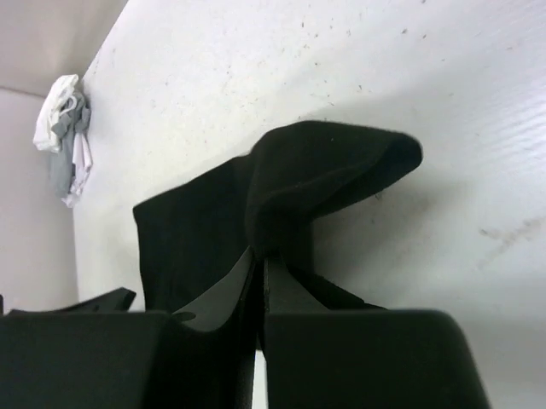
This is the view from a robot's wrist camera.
The distance between the camera and the spot at (x=486, y=171) comes out to 18.5 centimeters.
Between the spot at (x=225, y=252) and the spot at (x=299, y=60), the one closer to the camera is the spot at (x=299, y=60).
From the viewpoint of this photo, the spot at (x=456, y=153) is 19.5 centimeters away.
